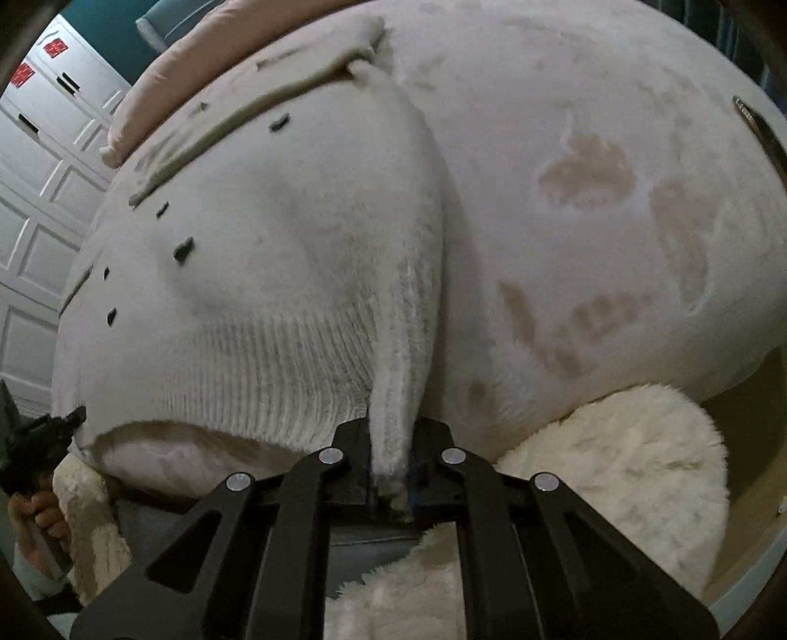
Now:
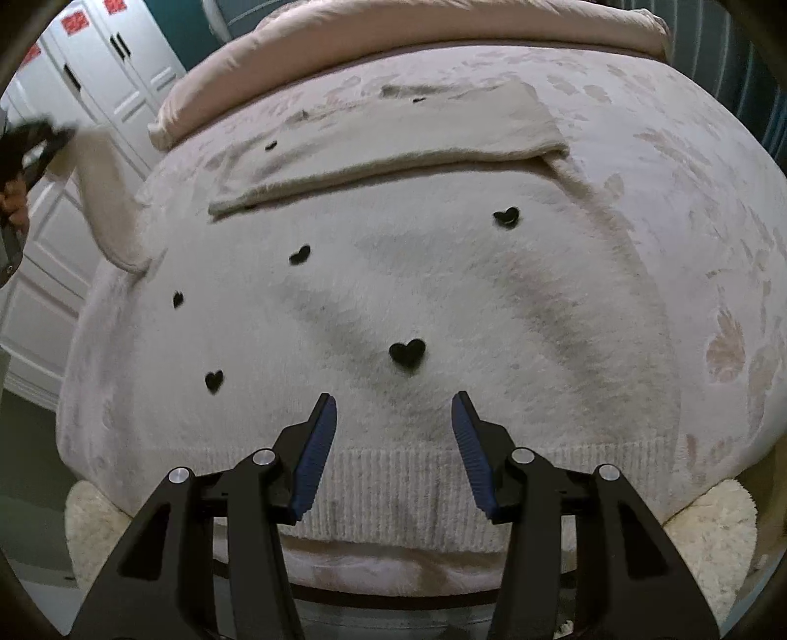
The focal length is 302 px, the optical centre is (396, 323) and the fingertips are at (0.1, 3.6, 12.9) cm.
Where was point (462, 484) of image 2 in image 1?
[217, 355]
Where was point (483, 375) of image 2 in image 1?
[233, 255]
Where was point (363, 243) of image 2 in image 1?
[200, 186]
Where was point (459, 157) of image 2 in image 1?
[276, 95]
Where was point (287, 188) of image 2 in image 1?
[169, 166]
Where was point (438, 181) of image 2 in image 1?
[258, 121]
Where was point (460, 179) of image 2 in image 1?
[274, 112]
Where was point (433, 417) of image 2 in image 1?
[198, 297]
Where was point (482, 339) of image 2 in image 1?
[238, 227]
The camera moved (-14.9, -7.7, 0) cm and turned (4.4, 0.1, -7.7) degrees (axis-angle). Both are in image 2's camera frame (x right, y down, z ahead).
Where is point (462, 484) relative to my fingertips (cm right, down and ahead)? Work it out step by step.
Match in image 1: (217, 355)
Lens distortion: too large to triangulate
Depth ~ 14.5 cm
Right of the camera ~ 3.6 cm
Down from the camera ~ 8.8 cm
Offset = (right, down, depth) - fingertips = (3.6, 8.8, 14.5) - (0.1, 3.6, 12.9) = (3.5, 5.2, 1.6) cm
Between the fingers? no
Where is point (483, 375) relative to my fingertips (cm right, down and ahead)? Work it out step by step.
Match in image 1: (233, 255)
Lens distortion: too large to triangulate
Depth ~ 17.5 cm
Right of the camera ~ 5.2 cm
Down from the camera ~ 3.2 cm
Offset = (right, down, depth) - fingertips = (5.2, 3.2, 17.5) - (0.1, 3.6, 12.9) = (5.1, -0.4, 4.6) cm
Between the fingers? no
